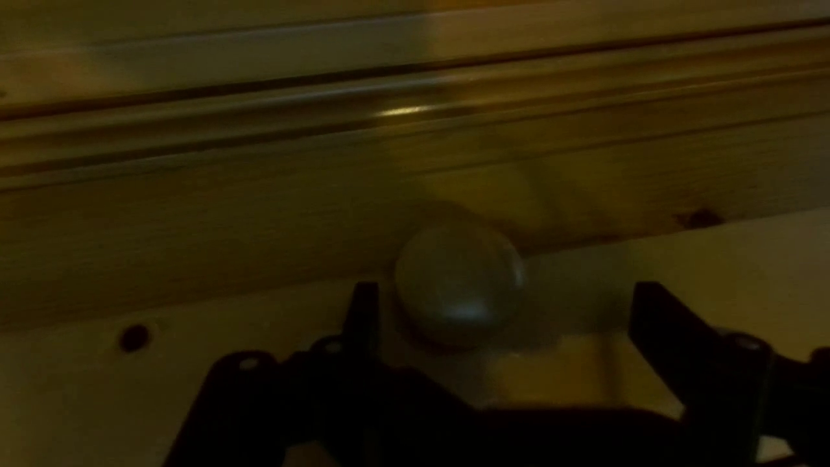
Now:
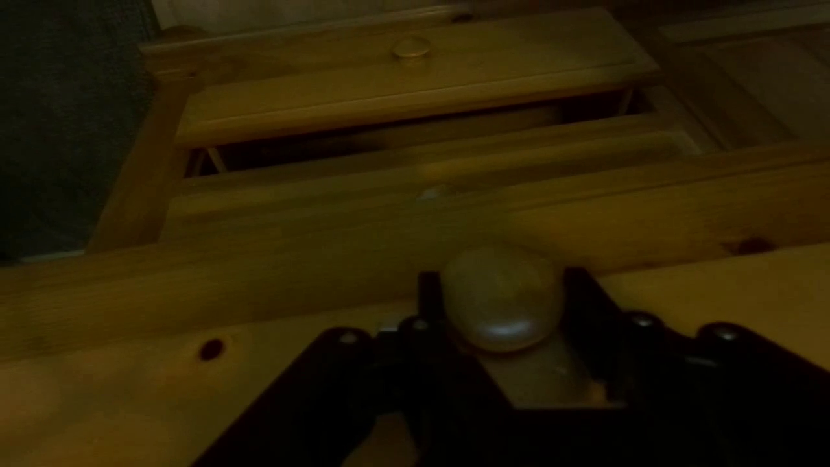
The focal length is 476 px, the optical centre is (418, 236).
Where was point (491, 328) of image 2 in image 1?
moved
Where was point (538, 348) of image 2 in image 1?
moved
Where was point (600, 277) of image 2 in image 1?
moved
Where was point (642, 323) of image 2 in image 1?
on the gripper
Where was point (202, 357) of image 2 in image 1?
moved
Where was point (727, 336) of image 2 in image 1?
on the gripper
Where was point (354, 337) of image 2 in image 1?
on the gripper
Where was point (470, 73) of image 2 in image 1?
out of view
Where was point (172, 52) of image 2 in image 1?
out of view
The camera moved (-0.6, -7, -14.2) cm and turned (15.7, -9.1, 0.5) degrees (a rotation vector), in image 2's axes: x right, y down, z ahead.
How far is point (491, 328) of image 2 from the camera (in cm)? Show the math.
Same point in image 1: it moved, so can't triangulate
Depth by eye: about 16.4 cm
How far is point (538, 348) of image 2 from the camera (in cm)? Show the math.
Same point in image 1: it moved, so can't triangulate
Depth by eye: about 16.9 cm
